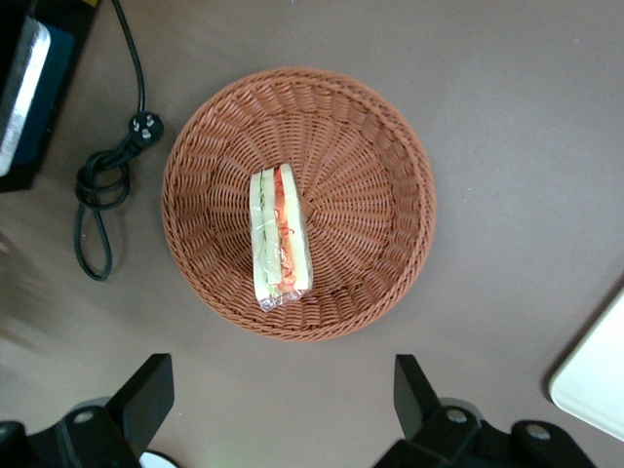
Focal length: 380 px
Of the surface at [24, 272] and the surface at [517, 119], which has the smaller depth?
the surface at [517, 119]

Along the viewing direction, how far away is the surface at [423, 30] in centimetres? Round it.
40 cm

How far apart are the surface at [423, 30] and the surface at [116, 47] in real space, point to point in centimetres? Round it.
34 cm

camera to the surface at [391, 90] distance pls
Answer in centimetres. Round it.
42 cm

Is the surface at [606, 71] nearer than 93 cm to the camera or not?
yes

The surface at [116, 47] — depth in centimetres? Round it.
43 cm

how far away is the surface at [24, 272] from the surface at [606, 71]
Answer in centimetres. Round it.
74 cm

